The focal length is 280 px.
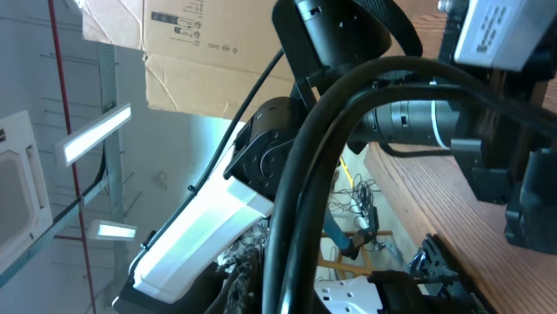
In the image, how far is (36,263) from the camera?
3.532 meters

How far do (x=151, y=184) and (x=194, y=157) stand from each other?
0.879 meters

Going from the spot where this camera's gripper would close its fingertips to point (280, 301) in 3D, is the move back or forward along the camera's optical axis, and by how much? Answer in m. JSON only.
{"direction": "back", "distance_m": 0.033}

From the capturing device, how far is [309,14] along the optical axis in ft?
0.565

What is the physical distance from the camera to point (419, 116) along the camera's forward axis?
0.167m

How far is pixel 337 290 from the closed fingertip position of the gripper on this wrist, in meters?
0.304

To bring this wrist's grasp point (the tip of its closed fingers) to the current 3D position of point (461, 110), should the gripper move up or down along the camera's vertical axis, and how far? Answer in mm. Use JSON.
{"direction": "up", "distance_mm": 57}

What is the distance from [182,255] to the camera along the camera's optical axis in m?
0.273

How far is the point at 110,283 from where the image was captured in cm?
492.4

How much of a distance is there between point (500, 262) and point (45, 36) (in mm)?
4162

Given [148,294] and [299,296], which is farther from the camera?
[148,294]

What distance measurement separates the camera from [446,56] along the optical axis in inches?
4.74

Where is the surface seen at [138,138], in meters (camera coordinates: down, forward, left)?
(-0.257, 4.177, 2.042)

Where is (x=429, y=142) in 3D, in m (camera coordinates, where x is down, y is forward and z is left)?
(-0.008, 0.172, -0.094)

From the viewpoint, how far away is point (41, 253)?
360.2cm

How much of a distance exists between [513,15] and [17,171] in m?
3.404

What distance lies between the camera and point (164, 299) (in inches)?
11.75

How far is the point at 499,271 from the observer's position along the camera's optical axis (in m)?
0.379

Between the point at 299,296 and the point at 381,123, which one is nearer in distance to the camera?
the point at 299,296

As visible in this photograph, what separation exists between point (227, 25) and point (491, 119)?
2.366 ft

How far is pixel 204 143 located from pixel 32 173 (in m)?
2.034

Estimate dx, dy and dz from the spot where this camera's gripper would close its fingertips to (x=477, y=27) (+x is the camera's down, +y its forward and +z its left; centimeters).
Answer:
(-8.3, 1.0, -7.6)

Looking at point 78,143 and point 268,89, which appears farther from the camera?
point 78,143

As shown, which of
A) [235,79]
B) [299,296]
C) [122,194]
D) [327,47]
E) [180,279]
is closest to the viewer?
[299,296]

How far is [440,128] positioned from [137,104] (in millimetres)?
4361

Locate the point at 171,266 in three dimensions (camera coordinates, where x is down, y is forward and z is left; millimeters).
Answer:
(110, 280, 105)

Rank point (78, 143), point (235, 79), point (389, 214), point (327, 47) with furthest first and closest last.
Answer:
1. point (78, 143)
2. point (389, 214)
3. point (235, 79)
4. point (327, 47)
